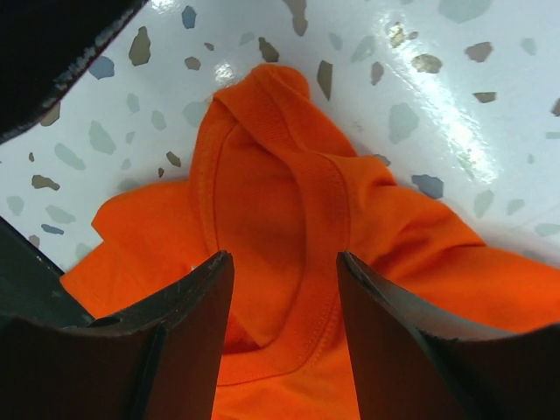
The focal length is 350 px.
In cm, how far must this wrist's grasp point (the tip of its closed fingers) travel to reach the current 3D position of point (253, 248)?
2.5

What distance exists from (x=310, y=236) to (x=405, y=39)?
3.97 inches

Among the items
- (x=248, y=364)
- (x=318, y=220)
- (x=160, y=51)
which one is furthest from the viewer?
(x=248, y=364)

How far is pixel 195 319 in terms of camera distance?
8.9 cm

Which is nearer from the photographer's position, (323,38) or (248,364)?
(323,38)

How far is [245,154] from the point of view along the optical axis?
15.5 centimetres

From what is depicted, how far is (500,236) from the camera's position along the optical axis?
0.19m

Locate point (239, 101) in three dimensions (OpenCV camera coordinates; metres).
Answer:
(-0.022, -0.052, 0.156)

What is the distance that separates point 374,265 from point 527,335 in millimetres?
137

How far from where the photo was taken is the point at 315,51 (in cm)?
16.4

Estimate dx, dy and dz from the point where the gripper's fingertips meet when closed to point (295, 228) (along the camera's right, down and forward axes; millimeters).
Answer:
(5, -12, 15)

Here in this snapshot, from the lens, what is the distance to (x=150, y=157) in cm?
19.9

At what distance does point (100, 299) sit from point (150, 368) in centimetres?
21.6

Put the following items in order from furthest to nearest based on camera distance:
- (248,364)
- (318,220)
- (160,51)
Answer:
(248,364) → (160,51) → (318,220)

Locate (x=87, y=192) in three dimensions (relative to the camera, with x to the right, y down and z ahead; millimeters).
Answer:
(-126, -15, 215)

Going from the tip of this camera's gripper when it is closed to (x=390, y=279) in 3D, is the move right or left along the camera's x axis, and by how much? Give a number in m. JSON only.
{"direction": "right", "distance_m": 0.053}

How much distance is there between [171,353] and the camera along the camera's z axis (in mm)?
71

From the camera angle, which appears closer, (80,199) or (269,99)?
(269,99)

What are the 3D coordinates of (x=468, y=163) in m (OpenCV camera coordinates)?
(0.093, -0.027, 0.176)

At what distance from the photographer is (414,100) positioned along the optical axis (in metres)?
0.17

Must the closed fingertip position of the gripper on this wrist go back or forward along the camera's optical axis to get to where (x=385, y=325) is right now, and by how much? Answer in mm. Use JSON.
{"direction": "back", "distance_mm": 71}

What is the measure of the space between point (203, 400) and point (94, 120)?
16.8 centimetres

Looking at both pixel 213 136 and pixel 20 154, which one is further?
pixel 20 154

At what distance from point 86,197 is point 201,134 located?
105 mm

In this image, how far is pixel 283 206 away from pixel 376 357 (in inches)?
3.43

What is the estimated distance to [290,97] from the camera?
0.504ft

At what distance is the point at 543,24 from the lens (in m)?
0.15
